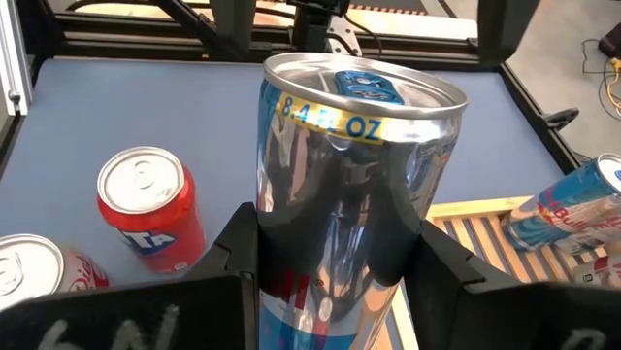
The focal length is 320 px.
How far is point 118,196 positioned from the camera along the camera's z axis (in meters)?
0.205

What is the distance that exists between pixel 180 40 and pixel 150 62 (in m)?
0.057

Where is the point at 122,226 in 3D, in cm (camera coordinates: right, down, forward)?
(-12.8, 3.3, 20.6)

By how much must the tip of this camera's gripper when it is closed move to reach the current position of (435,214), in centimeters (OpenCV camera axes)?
(13.2, 2.6, 26.4)

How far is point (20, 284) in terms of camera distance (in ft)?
0.559

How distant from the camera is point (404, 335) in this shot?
0.305m

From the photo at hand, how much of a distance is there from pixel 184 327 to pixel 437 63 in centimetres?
60.7

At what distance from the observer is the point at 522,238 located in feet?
1.201

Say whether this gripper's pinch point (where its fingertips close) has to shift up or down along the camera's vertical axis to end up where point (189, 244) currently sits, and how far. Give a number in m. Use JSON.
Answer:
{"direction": "down", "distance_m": 0.039}

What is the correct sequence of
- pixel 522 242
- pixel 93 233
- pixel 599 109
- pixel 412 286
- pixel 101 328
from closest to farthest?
pixel 101 328 → pixel 412 286 → pixel 93 233 → pixel 522 242 → pixel 599 109

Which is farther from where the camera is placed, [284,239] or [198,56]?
[198,56]

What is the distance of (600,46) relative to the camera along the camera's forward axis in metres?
2.617

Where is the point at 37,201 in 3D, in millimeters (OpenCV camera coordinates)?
(-276, 25, 308)

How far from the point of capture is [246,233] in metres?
0.081

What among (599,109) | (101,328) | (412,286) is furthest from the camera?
(599,109)

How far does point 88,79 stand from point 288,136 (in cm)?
44.8

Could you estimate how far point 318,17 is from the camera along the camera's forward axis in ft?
1.513

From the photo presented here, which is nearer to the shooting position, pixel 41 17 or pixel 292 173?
pixel 292 173

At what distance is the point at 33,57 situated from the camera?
0.395 meters

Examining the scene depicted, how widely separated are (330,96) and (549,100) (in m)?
2.650

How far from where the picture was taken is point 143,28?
1.491ft

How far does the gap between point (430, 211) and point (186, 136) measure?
30.8 centimetres

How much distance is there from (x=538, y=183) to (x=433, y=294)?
0.468m

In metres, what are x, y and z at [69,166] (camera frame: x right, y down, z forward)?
(-0.264, -0.010, 0.333)

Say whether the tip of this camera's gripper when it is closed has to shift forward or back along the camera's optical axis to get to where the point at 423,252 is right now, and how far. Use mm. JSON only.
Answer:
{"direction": "back", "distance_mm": 20}

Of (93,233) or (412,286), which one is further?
(93,233)

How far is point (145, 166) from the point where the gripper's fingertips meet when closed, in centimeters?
17.1
